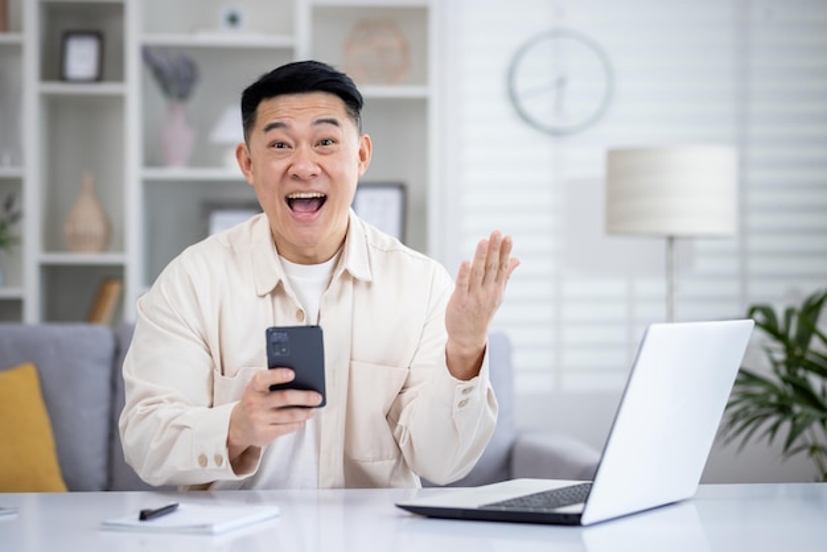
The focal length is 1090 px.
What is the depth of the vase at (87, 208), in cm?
387.7
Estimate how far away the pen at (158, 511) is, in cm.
129.0
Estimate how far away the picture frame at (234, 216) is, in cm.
402.3
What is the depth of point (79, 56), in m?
3.912
